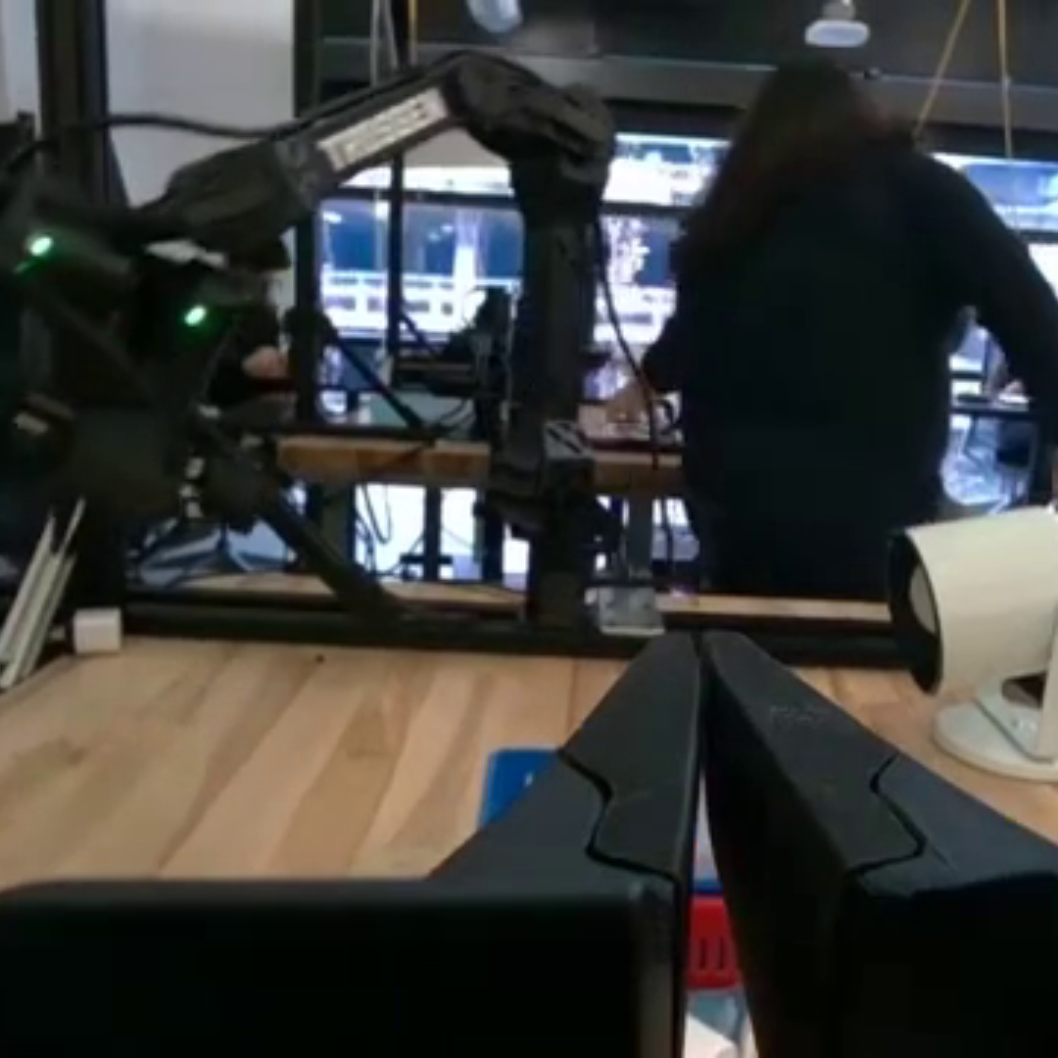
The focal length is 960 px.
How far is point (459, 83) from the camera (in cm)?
62.2
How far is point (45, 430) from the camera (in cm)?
54.3
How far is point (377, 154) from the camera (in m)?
0.600
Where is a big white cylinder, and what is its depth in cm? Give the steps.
Location: (991, 571)
Edges: (1019, 513), (1043, 667)
Size in pixels = √((1043 - 1019)² + (667 - 513)²) = 156 px
Real size ≈ 9.5 cm
Distance = focal length × real size / size in pixels = 960 × 9.5 / 156 = 58.5 cm
